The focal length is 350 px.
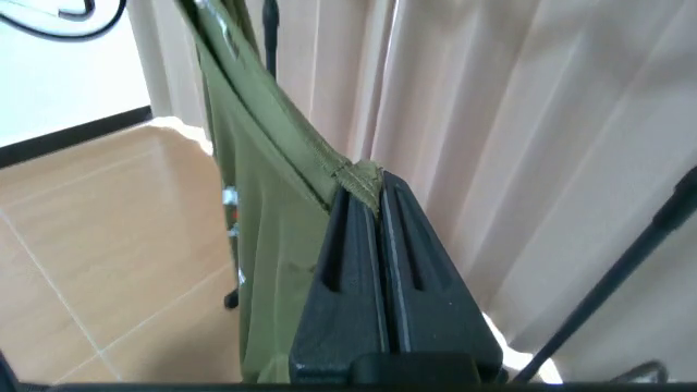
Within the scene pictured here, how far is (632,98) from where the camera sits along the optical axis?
61.5 cm

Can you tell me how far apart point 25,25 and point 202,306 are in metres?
1.205

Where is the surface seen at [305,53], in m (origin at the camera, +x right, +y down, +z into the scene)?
(-0.112, -0.384, 0.950)

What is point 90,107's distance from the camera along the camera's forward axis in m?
1.531

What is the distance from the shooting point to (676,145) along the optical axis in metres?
0.617

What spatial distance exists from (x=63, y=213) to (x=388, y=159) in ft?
3.755

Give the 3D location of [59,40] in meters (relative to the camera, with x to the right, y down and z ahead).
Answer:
(-1.108, -0.603, 1.347)

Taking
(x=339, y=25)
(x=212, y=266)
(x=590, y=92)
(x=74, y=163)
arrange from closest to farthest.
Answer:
(x=590, y=92)
(x=339, y=25)
(x=212, y=266)
(x=74, y=163)

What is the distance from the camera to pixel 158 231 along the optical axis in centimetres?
120.8

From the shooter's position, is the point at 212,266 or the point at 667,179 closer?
the point at 667,179

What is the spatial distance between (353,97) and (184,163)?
34.60 inches

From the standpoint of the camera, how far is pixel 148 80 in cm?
146.7

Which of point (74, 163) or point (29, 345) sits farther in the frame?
point (74, 163)

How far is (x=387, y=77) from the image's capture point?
2.787ft

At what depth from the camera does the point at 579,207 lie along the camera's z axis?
767 millimetres

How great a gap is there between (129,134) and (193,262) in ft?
2.752

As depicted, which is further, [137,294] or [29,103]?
[29,103]

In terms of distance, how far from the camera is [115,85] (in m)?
1.567

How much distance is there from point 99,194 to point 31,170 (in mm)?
345

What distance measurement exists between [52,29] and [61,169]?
1.725 ft

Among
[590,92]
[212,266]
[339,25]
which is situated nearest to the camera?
[590,92]

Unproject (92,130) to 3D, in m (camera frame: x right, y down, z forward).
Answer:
(-1.125, -0.296, 1.548)

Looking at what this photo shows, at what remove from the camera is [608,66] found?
2.002 feet
